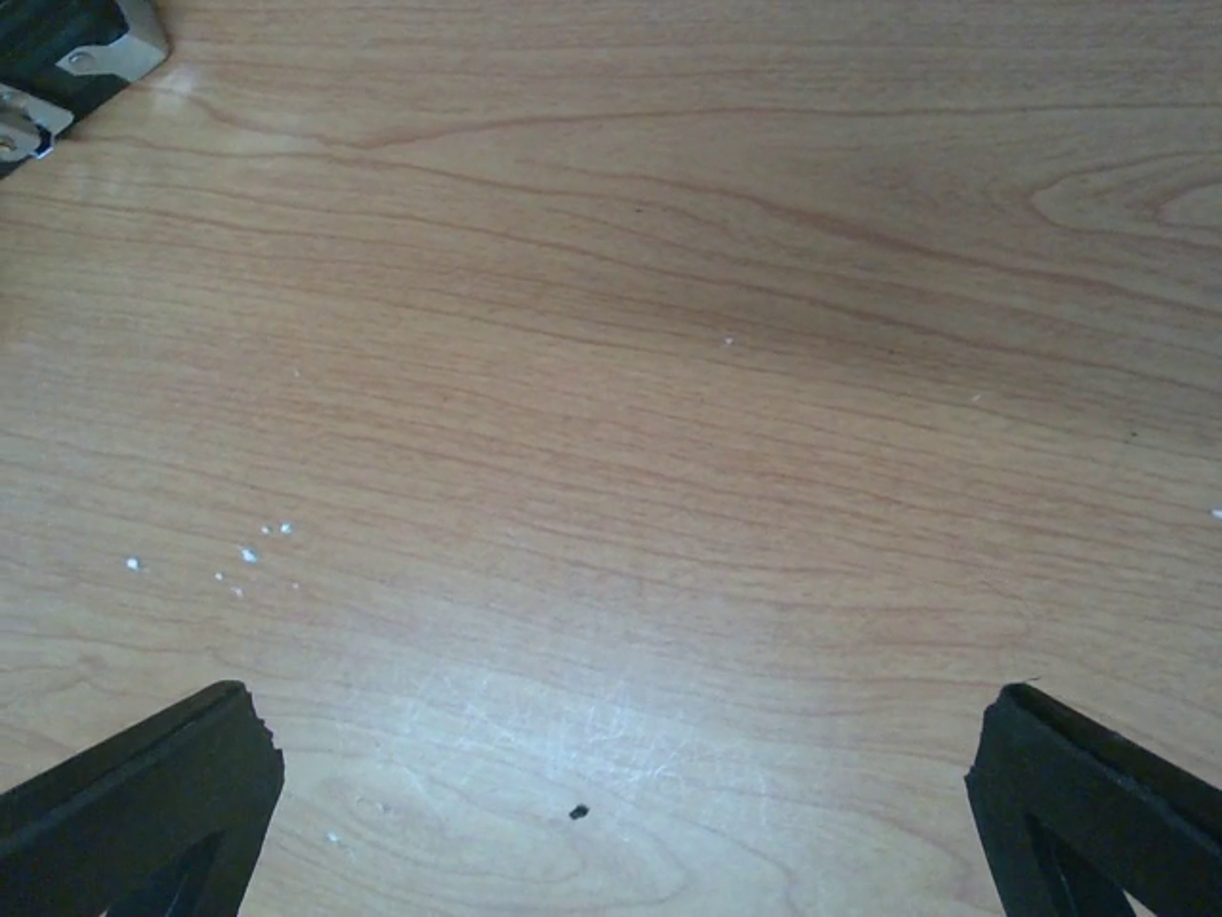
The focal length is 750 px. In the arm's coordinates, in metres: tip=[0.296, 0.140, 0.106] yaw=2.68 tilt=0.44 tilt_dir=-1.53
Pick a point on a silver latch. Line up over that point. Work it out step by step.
Silver latch: pixel (31, 123)
Where the gripper would land: (708, 567)
Error right in the picture ≈ -0.190 m
Error up in the picture ≈ 0.119 m
Picture right, in the arm's axes = (cos(yaw), sin(yaw)) = (cos(2.68), sin(2.68)) = (-0.895, 0.445)
Picture up, in the arm's axes = (-sin(yaw), cos(yaw)) = (-0.445, -0.895)
Move = error right × picture right + error up × picture up = -0.190 × (-0.895, 0.445) + 0.119 × (-0.445, -0.895) = (0.117, -0.191) m
New position = tip + move = (0.296, 0.140) + (0.117, -0.191) = (0.413, -0.051) m
Distance to move = √(0.117² + (-0.191)²) = 0.224 m
Lined up before the move (within 0.02 m)? 0.224 ≥ 0.02, so no
